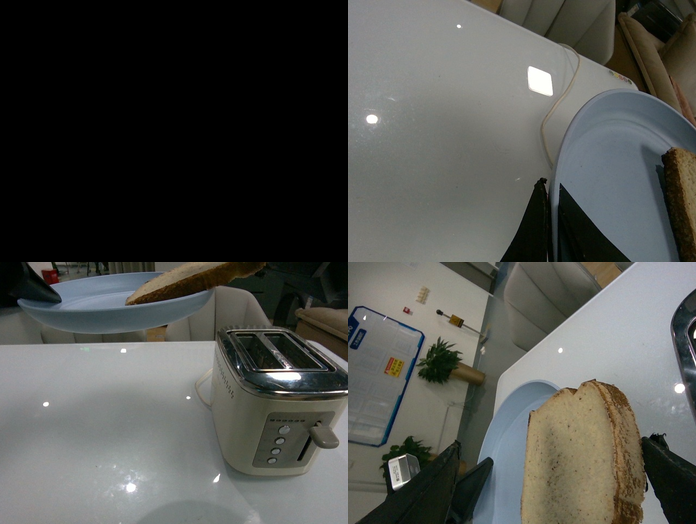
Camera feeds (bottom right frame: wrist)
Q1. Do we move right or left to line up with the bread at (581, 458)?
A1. right

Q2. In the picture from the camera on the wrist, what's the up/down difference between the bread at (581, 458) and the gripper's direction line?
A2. down: 0.014 m

